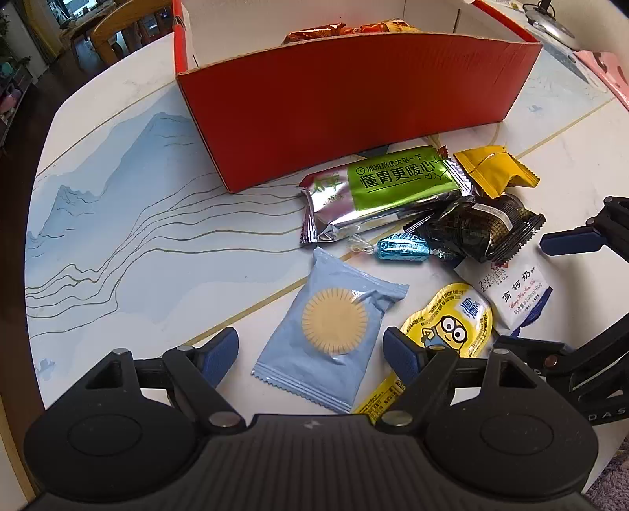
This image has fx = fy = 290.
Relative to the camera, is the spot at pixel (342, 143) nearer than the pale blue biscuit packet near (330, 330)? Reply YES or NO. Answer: NO
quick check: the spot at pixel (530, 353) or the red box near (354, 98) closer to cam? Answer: the spot at pixel (530, 353)
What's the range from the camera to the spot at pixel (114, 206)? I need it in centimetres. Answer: 21.1 cm
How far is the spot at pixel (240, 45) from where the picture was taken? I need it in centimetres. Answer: 26.2 cm
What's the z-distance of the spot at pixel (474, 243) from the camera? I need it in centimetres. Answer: 14.4 cm
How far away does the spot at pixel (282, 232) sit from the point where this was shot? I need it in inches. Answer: 7.6 in
